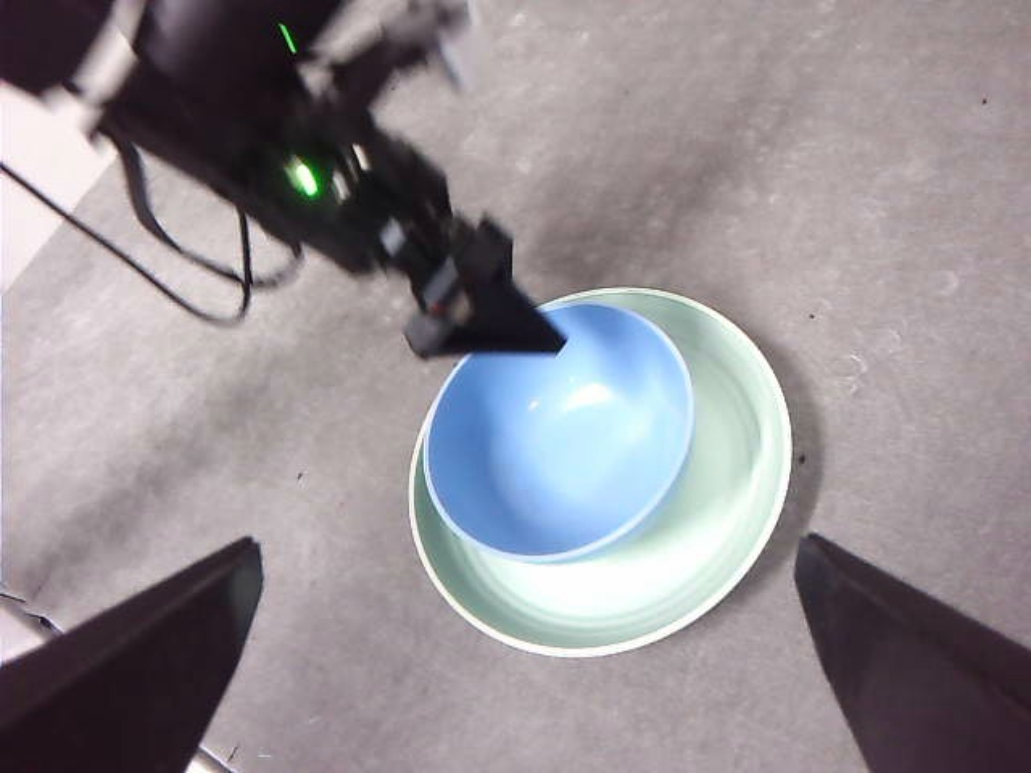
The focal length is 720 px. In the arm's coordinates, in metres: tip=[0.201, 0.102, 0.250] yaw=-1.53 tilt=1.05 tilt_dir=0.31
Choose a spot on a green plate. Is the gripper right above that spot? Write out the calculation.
Green plate: at (624, 596)
Spot straight below the gripper: (760, 763)
Offset right in the picture ~ -0.049 m
Offset up in the picture ~ 0.071 m
Picture right, in the arm's axes = (cos(yaw), sin(yaw)) = (cos(-1.53), sin(-1.53)) = (0.041, -0.999)
Picture up, in the arm's axes = (-sin(yaw), cos(yaw)) = (0.999, 0.041)
Move = offset right * picture right + offset up * picture up = -0.049 * (0.041, -0.999) + 0.071 * (0.999, 0.041) = (0.069, 0.052) m
Goal = tip + move = (0.201, 0.102) + (0.069, 0.052) = (0.270, 0.154) m
Distance to move = sqrt(0.069**2 + 0.052**2) = 0.086 m
Lined up (within 0.02 m)? 0.086 >= 0.02, so no
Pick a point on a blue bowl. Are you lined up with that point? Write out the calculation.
Blue bowl: at (556, 450)
Spot straight below the gripper: (760, 763)
Offset right in the picture ~ -0.080 m
Offset up in the picture ~ 0.154 m
Picture right, in the arm's axes = (cos(yaw), sin(yaw)) = (cos(-1.53), sin(-1.53)) = (0.041, -0.999)
Picture up, in the arm's axes = (-sin(yaw), cos(yaw)) = (0.999, 0.041)
Move = offset right * picture right + offset up * picture up = -0.080 * (0.041, -0.999) + 0.154 * (0.999, 0.041) = (0.151, 0.086) m
Goal = tip + move = (0.201, 0.102) + (0.151, 0.086) = (0.352, 0.188) m
Distance to move = sqrt(0.151**2 + 0.086**2) = 0.174 m
Lined up (within 0.02 m)? 0.174 >= 0.02, so no
